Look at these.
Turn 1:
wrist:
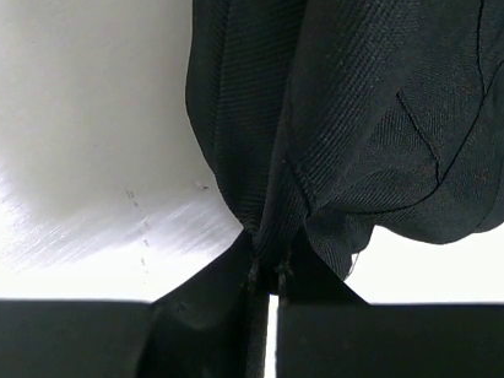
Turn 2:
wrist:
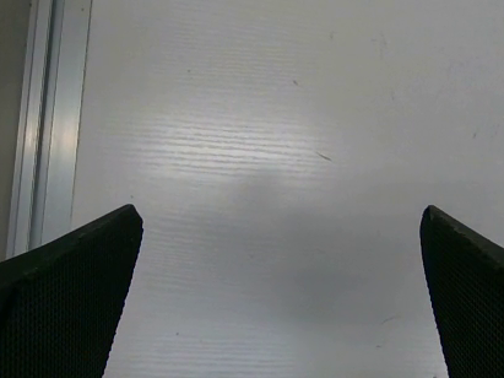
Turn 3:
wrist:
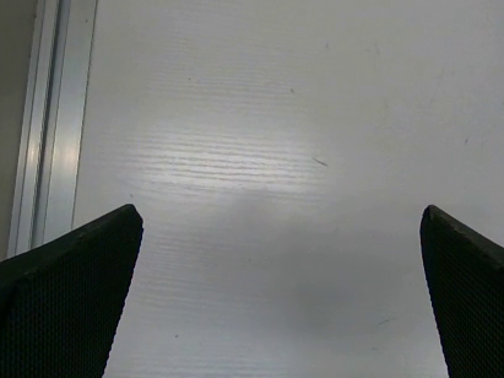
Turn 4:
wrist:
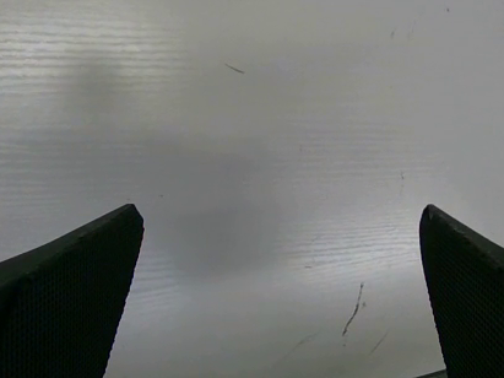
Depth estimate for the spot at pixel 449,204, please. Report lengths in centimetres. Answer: 36.3cm
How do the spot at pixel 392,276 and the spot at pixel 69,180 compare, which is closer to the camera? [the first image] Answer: the spot at pixel 69,180
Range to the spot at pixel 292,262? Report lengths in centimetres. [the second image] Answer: 34.8cm
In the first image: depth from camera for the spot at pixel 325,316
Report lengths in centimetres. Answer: 3.4cm
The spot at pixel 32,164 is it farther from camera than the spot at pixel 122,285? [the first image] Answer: no
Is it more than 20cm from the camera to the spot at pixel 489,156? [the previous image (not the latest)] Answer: yes
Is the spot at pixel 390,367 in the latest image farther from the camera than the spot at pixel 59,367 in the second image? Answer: yes
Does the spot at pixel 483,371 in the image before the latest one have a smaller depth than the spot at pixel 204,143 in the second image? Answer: yes
